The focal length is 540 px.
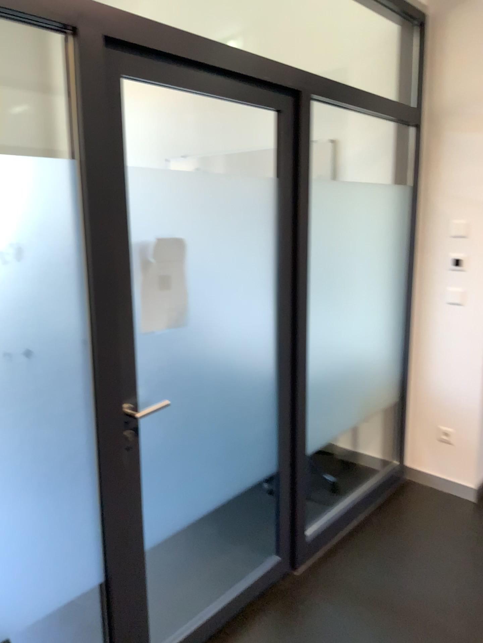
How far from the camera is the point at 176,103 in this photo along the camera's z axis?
13.5ft

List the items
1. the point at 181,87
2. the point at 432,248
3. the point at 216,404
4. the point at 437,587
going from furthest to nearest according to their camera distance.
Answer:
1. the point at 432,248
2. the point at 437,587
3. the point at 216,404
4. the point at 181,87

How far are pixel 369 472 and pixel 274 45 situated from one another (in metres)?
2.63

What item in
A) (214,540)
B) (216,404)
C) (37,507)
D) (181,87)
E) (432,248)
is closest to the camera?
(37,507)

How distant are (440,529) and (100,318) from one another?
218 centimetres

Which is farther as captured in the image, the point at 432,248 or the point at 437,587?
the point at 432,248

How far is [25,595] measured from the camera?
1.42 metres

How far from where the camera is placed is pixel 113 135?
56.2 inches

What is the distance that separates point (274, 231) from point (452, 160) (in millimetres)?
1275

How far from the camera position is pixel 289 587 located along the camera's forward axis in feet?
7.68

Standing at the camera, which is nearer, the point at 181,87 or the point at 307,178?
the point at 181,87

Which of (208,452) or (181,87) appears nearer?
(181,87)

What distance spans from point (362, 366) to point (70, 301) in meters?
1.79

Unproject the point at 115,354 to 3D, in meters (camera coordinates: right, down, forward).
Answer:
(-0.35, 0.11, 1.53)

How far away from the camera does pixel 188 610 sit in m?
2.17

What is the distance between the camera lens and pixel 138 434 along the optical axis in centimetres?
170

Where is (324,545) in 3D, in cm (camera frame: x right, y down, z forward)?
(40, 110, 258)

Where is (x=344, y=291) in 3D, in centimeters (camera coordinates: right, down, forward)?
(50, -11, 258)

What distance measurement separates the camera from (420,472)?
3.26m

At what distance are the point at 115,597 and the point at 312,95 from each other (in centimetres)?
193

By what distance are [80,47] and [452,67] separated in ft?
7.01

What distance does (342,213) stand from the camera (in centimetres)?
277

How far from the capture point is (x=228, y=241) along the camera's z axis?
1.87 meters
